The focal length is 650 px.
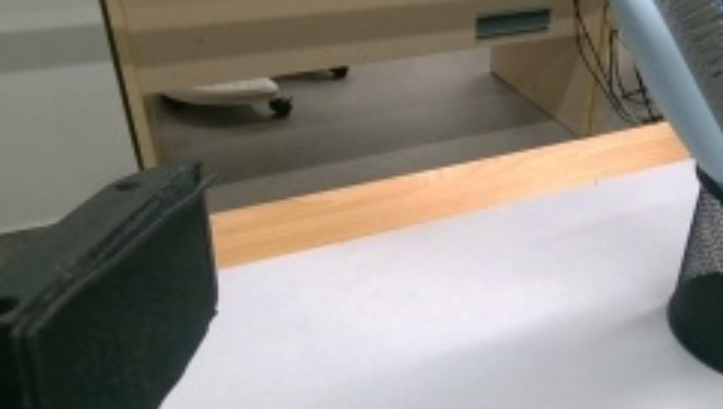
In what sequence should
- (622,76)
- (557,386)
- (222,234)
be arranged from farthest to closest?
1. (622,76)
2. (222,234)
3. (557,386)

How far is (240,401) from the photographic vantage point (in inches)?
13.07

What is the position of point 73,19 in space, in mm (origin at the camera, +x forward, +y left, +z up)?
(1269, 535, 351)

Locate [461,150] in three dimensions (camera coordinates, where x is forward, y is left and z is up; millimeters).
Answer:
(1788, -282, 151)

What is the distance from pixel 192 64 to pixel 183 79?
38mm

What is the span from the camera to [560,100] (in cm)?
188.7

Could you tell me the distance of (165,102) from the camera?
6.958ft

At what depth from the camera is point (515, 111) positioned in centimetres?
198.1

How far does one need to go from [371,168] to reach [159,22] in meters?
0.64

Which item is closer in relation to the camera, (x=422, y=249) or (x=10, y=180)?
(x=422, y=249)

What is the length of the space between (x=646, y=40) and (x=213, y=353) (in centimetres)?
26.4

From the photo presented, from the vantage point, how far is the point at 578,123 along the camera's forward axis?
72.24 inches

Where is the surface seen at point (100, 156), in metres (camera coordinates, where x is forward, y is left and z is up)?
(1.424, 0.534, 0.104)

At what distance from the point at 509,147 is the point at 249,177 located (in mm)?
711

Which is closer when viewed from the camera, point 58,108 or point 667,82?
point 667,82

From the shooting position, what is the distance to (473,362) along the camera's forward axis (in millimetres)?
341

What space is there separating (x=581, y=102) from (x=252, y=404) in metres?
1.67

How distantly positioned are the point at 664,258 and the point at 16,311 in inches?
16.06

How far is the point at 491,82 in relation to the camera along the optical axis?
7.151 feet

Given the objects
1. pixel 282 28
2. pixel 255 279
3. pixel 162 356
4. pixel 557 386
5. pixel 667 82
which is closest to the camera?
pixel 162 356

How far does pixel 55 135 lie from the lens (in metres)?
1.37

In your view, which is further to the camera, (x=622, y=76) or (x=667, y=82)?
(x=622, y=76)

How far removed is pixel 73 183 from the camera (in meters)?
1.44
